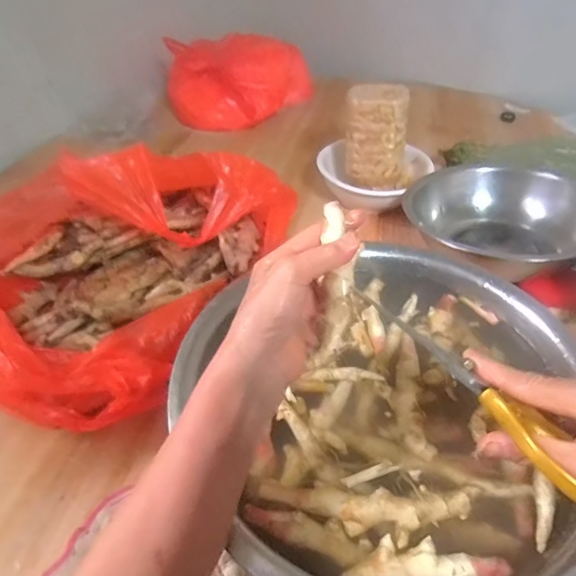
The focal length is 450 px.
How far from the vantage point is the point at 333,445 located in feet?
1.249

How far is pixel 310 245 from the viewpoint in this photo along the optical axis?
364mm

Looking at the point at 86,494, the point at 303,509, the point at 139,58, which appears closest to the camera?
the point at 303,509

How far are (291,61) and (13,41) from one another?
582mm

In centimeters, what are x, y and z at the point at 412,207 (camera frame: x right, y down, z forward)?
(18.0, -11.6, 65.7)

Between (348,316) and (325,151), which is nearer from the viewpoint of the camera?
(348,316)

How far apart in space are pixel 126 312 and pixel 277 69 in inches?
29.07

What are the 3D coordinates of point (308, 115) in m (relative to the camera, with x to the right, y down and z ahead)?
(0.047, -0.398, 1.044)

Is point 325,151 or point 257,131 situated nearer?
point 325,151

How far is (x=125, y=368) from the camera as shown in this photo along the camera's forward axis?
1.405 ft

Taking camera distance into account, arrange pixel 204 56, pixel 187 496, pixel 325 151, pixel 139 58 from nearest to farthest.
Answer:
pixel 187 496, pixel 325 151, pixel 204 56, pixel 139 58

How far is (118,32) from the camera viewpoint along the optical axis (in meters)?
1.102

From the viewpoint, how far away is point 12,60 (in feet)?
3.081

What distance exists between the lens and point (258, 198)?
52.7cm

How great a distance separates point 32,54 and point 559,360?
3.692 ft

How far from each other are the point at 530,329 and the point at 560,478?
0.220m

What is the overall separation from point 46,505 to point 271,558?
0.251m

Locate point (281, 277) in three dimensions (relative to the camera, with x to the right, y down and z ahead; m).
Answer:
(-0.004, -0.007, 0.312)

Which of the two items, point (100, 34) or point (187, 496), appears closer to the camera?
point (187, 496)

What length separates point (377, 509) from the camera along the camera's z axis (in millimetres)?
337

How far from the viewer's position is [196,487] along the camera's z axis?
0.895 ft

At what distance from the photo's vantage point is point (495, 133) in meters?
0.998

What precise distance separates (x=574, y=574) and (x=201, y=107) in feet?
3.219
